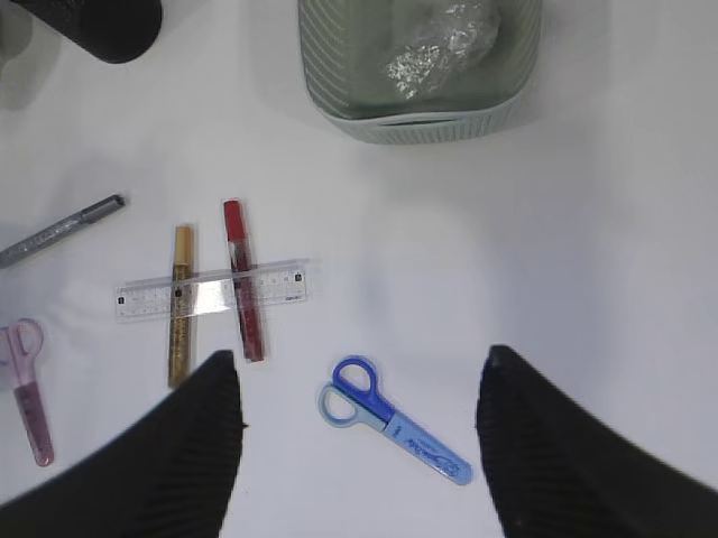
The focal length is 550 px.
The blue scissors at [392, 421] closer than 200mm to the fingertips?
no
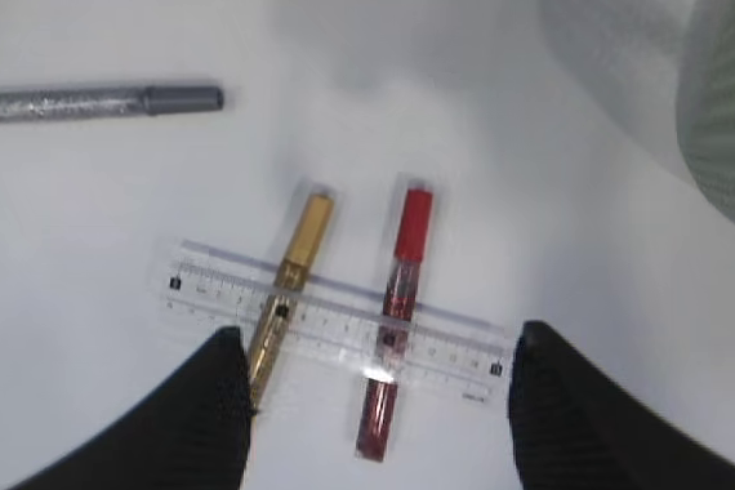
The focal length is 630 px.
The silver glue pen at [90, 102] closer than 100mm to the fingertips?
no
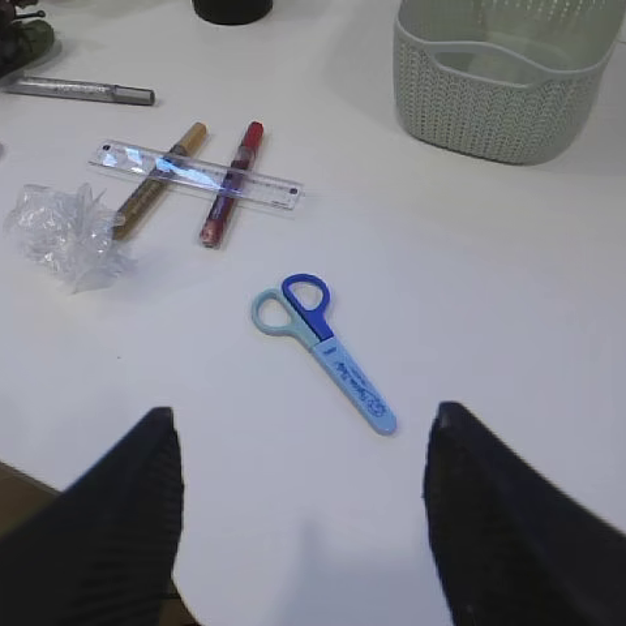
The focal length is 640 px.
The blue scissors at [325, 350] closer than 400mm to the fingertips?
yes
